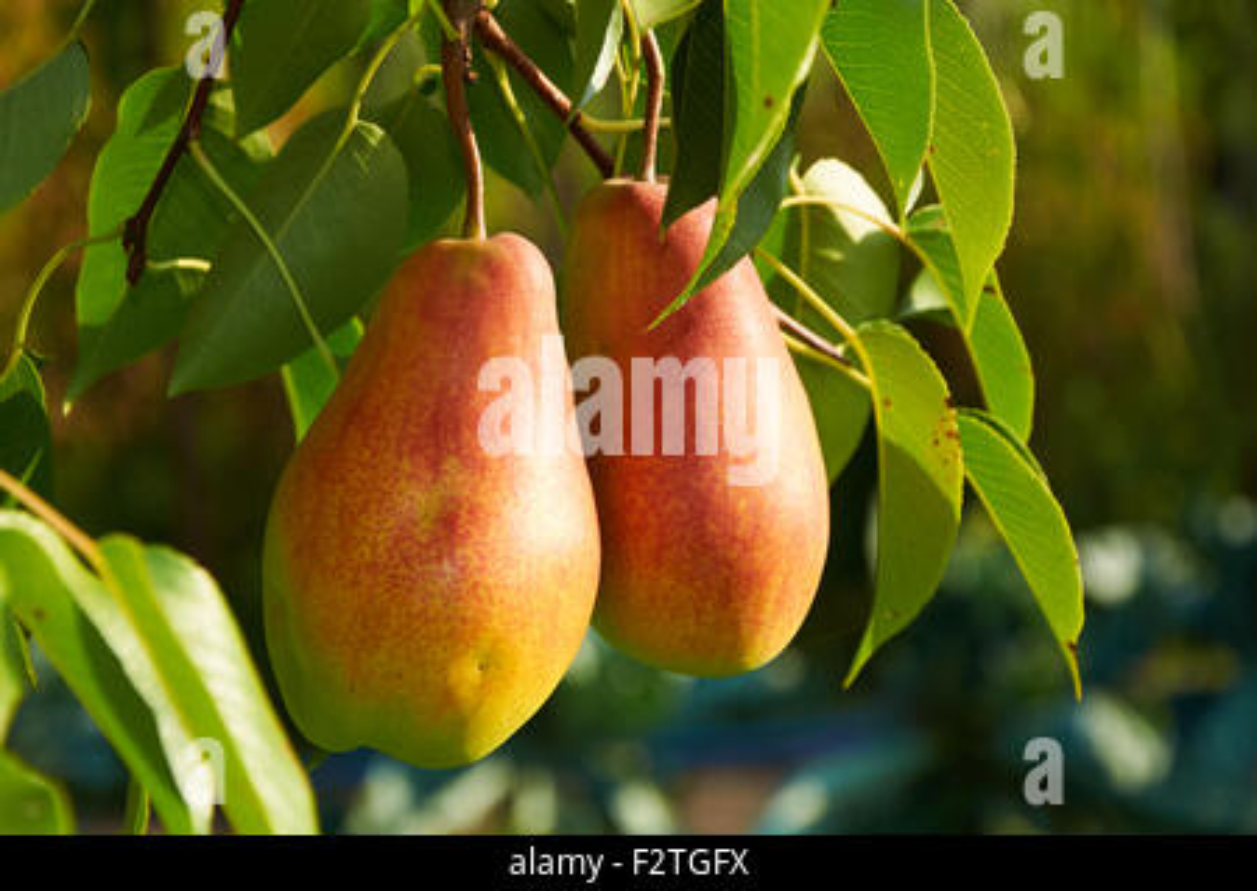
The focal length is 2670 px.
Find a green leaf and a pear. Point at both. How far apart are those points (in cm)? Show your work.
Green leaf: pixel (909, 481), depth ≈ 62.7 cm
Pear: pixel (431, 526), depth ≈ 53.3 cm
Difference across the image ≈ 10.6 cm
Depth difference = 62.7 - 53.3 = 9.4 cm
Total distance = √(difference across the image² + depth difference²) = √(10.6² + 9.4²) = 14.2 cm
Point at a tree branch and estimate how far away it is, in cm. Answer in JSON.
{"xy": [543, 87], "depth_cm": 59.6}
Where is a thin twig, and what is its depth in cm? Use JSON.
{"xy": [272, 252], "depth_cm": 58.6}
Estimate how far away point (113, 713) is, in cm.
45.4
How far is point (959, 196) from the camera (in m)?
0.574
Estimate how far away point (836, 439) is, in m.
0.667
